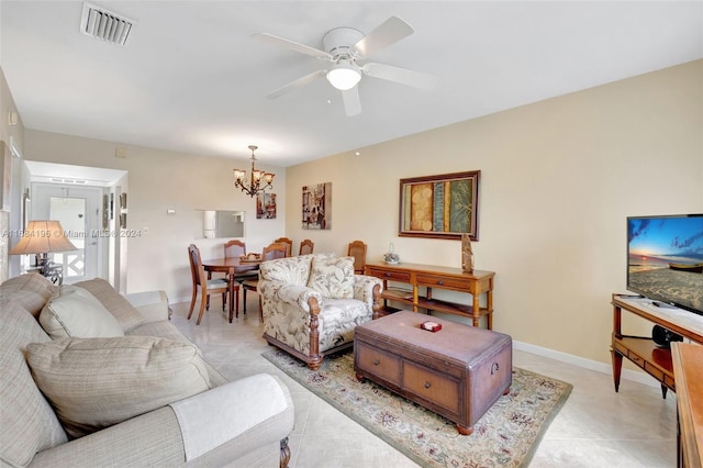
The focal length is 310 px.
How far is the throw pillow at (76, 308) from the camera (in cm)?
138.6
